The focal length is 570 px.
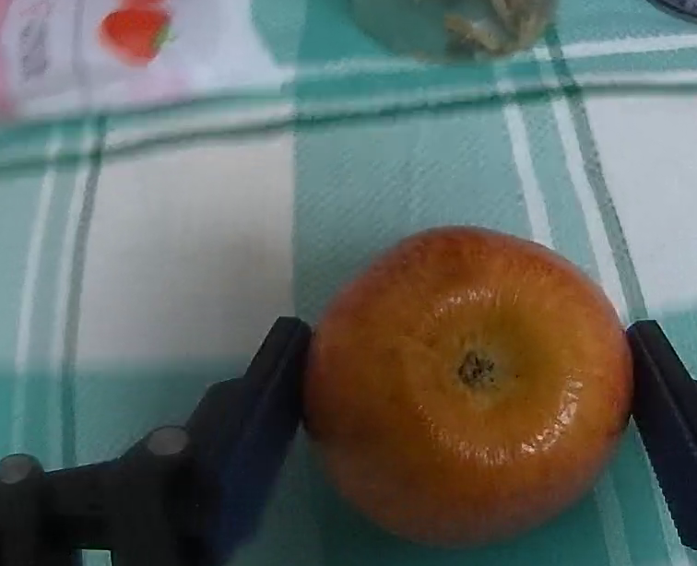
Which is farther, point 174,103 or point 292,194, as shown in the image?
point 174,103

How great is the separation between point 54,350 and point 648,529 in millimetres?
180

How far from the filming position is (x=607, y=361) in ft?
0.30

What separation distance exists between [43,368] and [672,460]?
0.18 meters

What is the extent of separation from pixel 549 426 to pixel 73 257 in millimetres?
161

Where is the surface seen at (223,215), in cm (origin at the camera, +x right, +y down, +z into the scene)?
(-3.9, -2.0, 17.5)

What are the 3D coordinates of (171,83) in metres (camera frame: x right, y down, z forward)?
(-0.064, -0.066, 0.185)

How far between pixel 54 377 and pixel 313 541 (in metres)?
0.10

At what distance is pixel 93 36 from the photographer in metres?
0.18

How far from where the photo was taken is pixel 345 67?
0.19 m

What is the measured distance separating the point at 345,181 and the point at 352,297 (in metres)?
0.08

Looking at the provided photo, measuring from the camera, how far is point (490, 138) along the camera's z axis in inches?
6.65

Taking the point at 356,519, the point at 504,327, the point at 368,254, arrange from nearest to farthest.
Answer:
1. the point at 504,327
2. the point at 356,519
3. the point at 368,254

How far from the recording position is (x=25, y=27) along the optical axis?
0.570 feet

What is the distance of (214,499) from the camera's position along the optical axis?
0.07 metres

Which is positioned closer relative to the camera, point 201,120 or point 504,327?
point 504,327

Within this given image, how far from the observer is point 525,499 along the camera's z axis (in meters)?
0.09

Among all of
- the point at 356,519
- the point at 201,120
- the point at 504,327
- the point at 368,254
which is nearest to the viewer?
the point at 504,327

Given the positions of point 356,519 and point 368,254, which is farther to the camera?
point 368,254

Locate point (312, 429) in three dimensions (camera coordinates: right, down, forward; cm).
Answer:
(-0.8, 2.8, 10.5)

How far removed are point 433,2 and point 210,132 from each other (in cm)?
8.7

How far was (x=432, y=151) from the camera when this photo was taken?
0.17 meters

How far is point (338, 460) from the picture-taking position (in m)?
0.10
